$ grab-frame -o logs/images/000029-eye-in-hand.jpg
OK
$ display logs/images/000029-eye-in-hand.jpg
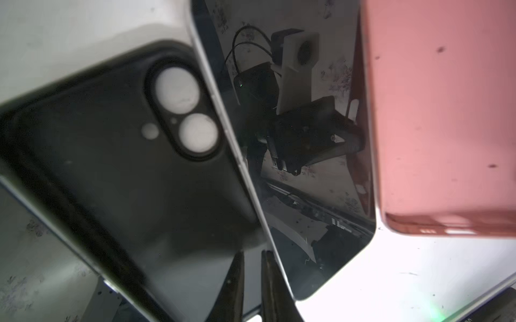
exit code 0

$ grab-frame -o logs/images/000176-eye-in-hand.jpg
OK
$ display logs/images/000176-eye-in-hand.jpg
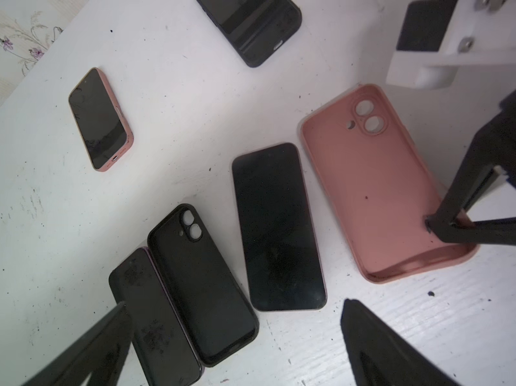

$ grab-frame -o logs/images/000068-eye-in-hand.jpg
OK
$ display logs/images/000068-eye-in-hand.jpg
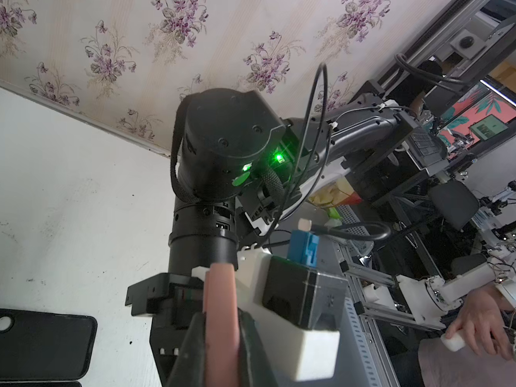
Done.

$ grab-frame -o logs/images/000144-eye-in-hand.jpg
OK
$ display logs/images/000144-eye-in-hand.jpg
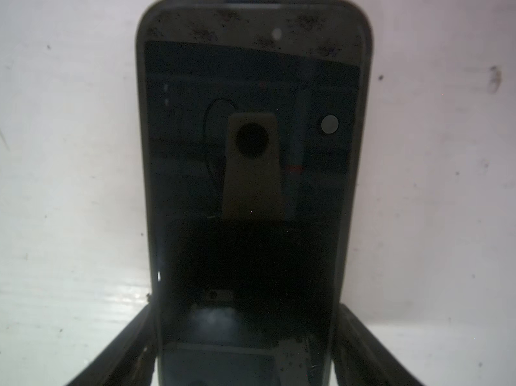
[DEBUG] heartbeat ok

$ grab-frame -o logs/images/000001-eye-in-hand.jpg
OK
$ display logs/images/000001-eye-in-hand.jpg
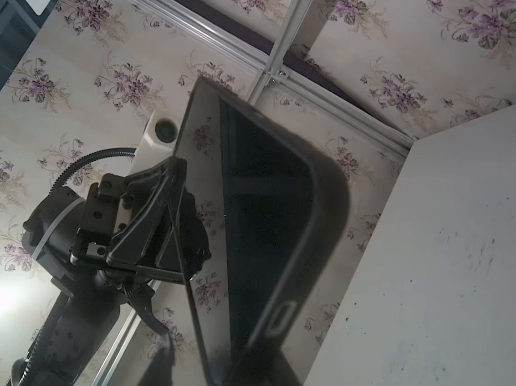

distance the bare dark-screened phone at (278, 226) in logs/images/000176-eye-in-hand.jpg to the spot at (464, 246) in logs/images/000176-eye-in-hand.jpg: 135 mm
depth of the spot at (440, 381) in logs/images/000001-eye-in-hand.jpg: 422 mm
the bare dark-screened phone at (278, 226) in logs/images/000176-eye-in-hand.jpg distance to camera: 215 mm
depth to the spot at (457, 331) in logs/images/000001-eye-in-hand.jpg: 437 mm
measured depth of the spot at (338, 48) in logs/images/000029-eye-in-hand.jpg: 81 mm
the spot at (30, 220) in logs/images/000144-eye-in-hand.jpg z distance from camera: 85 mm
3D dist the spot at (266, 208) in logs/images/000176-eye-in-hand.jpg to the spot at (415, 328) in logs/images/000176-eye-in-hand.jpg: 148 mm
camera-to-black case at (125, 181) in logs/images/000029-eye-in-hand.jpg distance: 77 mm
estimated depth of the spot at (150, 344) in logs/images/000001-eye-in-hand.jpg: 689 mm
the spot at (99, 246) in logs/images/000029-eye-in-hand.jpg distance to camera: 79 mm
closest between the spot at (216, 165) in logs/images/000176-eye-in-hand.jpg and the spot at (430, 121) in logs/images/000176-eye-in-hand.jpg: The spot at (430, 121) in logs/images/000176-eye-in-hand.jpg
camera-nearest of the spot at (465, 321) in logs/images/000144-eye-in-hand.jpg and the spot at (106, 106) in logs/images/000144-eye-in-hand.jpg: The spot at (106, 106) in logs/images/000144-eye-in-hand.jpg
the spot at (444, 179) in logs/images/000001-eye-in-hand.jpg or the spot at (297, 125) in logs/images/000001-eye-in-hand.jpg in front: The spot at (444, 179) in logs/images/000001-eye-in-hand.jpg
